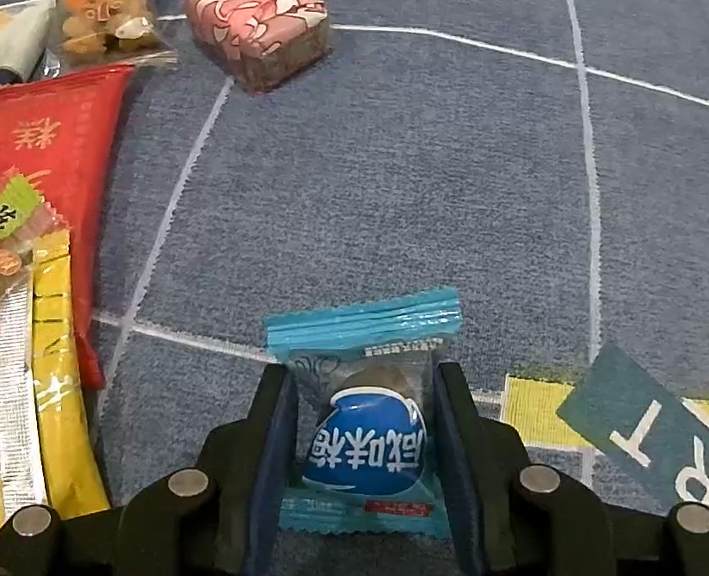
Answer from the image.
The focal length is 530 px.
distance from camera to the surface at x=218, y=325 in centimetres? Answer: 13.7 cm
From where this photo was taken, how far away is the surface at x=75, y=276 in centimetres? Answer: 12.9 cm
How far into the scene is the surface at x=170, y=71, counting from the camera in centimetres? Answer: 17.5 cm
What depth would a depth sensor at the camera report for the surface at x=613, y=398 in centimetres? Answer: 12.5 cm
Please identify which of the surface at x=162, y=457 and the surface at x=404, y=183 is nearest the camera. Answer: The surface at x=162, y=457
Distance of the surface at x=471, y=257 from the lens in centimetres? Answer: 14.3 cm
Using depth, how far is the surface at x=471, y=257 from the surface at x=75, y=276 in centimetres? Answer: 10.8 cm
